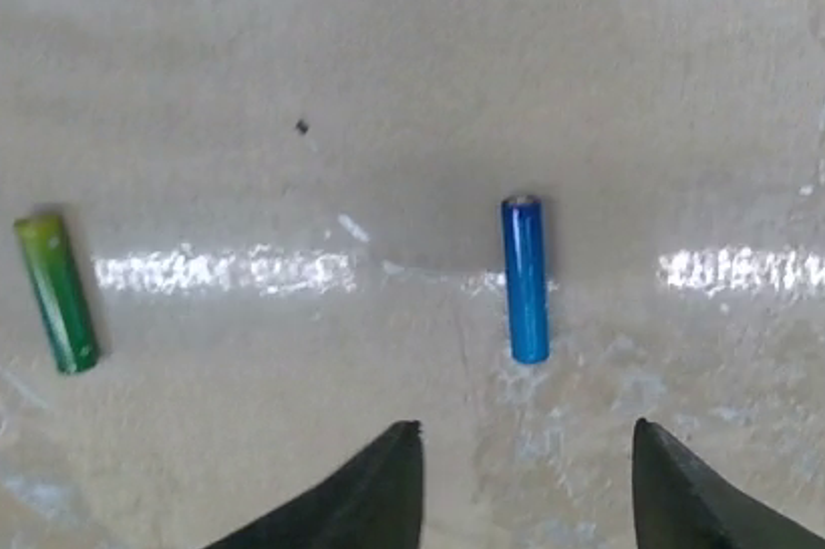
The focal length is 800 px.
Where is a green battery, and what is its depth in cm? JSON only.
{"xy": [41, 232], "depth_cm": 20.0}
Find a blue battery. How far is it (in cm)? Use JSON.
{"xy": [520, 212], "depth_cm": 19.2}
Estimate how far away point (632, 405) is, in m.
0.223
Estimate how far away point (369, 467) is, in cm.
11.7
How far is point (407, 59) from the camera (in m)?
0.188
